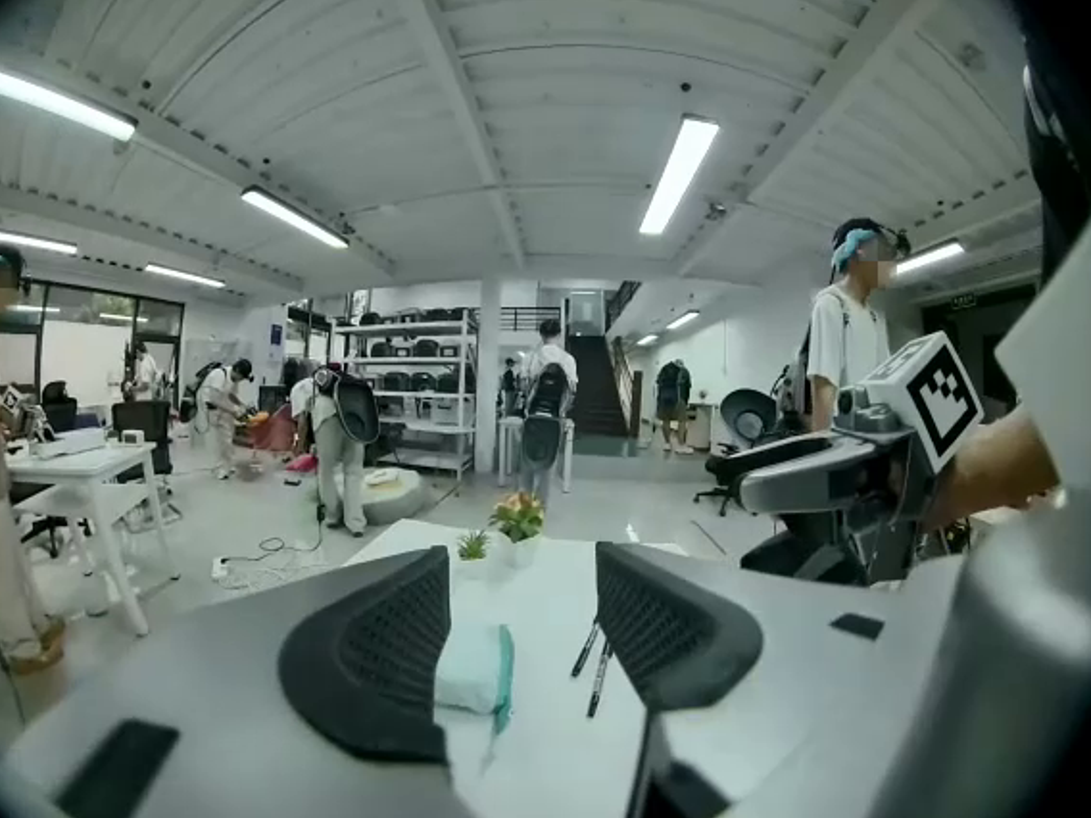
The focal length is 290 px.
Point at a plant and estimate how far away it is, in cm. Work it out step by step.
Pixel: (519, 515)
Opposite edges: (502, 501), (538, 533)
Size in pixels = √((538 - 502)² + (533 - 501)²) = 48 px
Real size ≈ 9.2 cm
Depth = focal length × real size / size in pixels = 290 × 9.2 / 48 = 55.6 cm
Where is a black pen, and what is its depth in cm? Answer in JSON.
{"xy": [604, 657], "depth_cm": 31.4}
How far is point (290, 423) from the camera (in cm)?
294.6
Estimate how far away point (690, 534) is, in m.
2.04
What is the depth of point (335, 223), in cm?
246.4
